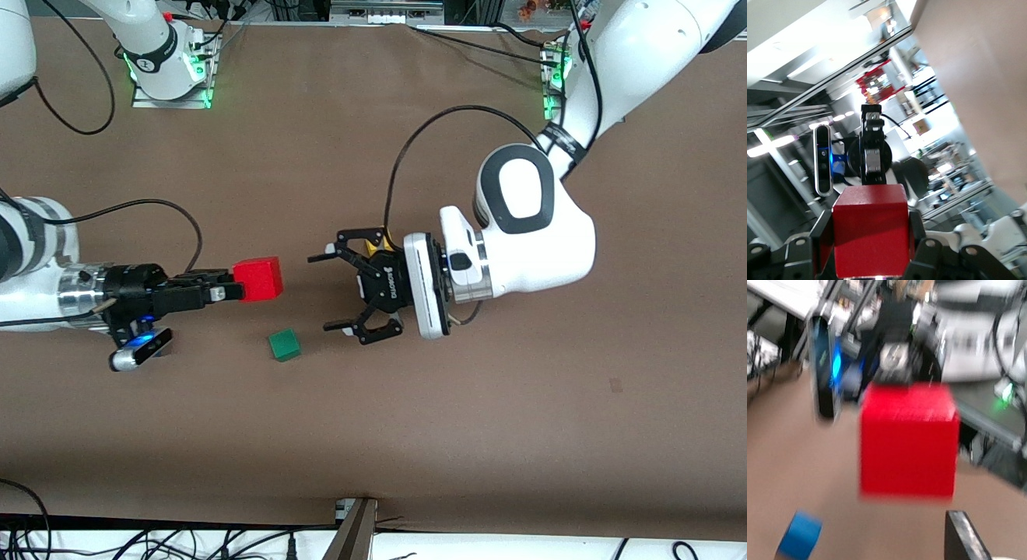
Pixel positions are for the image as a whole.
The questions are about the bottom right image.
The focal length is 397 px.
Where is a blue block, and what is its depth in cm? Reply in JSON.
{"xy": [801, 537], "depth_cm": 61.7}
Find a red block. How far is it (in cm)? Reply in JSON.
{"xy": [906, 441], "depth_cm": 28.8}
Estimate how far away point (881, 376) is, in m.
0.36
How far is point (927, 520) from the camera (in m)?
0.92
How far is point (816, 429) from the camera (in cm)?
103.3
